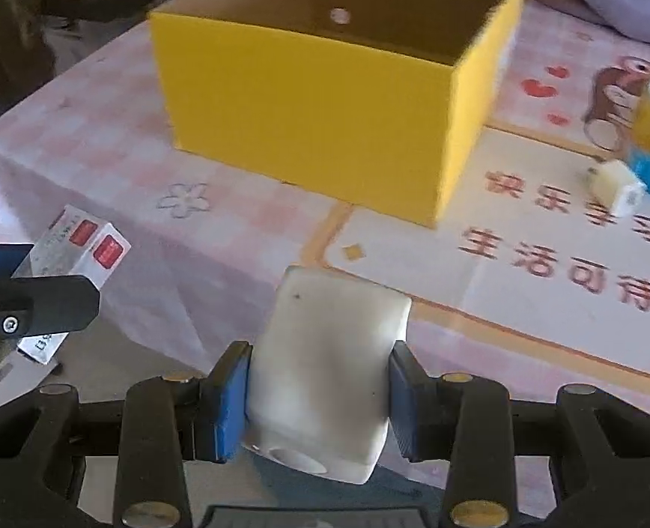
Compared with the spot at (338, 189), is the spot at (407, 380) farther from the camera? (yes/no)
No

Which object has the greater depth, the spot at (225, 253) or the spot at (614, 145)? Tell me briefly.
The spot at (614, 145), I'd say.

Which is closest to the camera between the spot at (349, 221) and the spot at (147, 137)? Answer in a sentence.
That would be the spot at (349, 221).

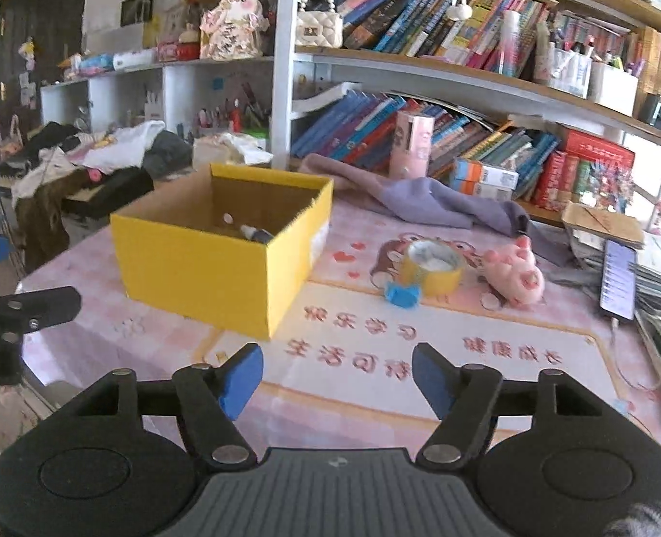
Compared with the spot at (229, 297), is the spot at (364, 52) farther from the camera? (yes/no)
Yes

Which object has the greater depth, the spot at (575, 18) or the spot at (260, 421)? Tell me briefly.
The spot at (575, 18), I'd say.

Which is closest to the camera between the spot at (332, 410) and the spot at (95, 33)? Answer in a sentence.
That would be the spot at (332, 410).

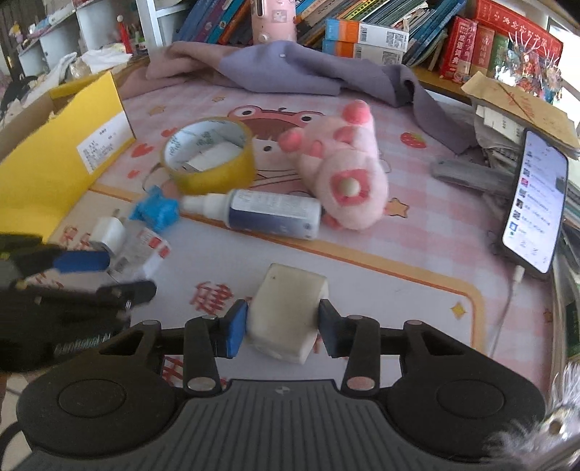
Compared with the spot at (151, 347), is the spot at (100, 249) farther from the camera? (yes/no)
Yes

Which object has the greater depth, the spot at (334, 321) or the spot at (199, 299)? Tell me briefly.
The spot at (199, 299), I'd say.

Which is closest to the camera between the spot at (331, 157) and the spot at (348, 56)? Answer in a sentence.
That would be the spot at (331, 157).

